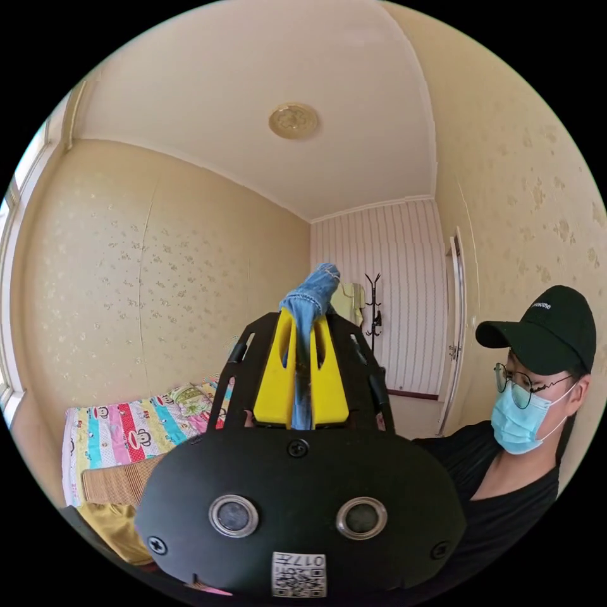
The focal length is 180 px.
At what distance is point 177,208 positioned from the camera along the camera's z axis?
4.653 ft

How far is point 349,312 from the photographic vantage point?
7.862 ft

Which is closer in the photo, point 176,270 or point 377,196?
point 176,270

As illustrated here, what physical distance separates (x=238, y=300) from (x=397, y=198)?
2.768 m

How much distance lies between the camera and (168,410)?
3.634 feet

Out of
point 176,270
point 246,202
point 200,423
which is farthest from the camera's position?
point 246,202

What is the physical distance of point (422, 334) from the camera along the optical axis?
2.132 m

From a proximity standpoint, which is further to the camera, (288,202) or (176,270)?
(288,202)

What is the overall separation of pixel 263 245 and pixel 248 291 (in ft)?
2.287

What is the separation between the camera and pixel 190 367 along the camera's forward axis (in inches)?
62.65

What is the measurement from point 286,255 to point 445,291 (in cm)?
236.3

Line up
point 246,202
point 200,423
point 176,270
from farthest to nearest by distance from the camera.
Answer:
point 246,202, point 176,270, point 200,423

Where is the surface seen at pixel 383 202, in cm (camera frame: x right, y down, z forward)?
(120.8, -172.5, 241.0)

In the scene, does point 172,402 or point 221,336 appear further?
point 221,336

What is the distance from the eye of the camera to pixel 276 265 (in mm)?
2555

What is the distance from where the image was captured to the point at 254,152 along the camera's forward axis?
1.446m

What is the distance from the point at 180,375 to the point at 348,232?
10.008 feet

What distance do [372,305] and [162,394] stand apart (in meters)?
2.792

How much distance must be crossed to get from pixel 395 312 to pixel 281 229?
2118mm

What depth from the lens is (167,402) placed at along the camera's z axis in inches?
47.62

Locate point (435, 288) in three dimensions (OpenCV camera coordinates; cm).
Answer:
(169.8, -28.4, 202.4)

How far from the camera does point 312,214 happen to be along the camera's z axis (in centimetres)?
294.5

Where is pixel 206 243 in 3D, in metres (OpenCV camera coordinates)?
(-1.141, -0.749, 1.737)
